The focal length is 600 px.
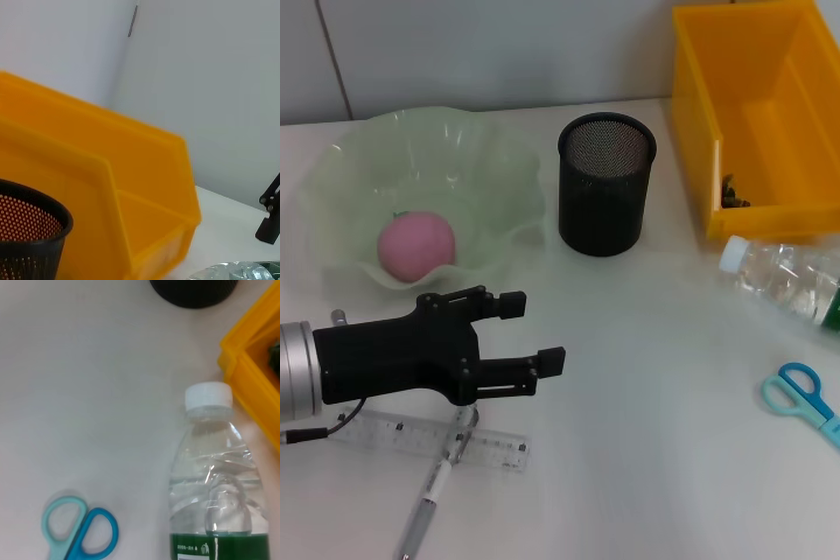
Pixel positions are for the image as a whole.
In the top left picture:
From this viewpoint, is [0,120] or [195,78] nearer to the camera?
[0,120]

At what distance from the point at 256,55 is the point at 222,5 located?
8.3 centimetres

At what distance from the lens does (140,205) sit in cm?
50.7

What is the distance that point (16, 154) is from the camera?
1.308 feet

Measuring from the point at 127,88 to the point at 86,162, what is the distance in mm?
535

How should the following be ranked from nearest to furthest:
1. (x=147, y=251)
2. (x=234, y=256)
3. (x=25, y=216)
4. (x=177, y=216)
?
(x=25, y=216), (x=147, y=251), (x=177, y=216), (x=234, y=256)

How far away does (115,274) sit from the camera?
37.5 cm

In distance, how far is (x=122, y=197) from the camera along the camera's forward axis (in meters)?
0.514

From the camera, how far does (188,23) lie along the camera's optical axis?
0.854 meters

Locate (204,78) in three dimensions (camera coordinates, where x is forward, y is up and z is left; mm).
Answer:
(856, 86, -90)

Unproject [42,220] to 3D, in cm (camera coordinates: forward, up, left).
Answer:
(33.6, -4.5, 5.4)

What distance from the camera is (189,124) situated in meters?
0.872

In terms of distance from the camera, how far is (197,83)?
0.860 metres

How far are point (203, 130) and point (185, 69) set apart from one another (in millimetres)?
91

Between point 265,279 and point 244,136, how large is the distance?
1.427 feet

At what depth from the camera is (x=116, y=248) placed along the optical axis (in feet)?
1.215

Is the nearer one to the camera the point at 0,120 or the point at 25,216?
the point at 25,216
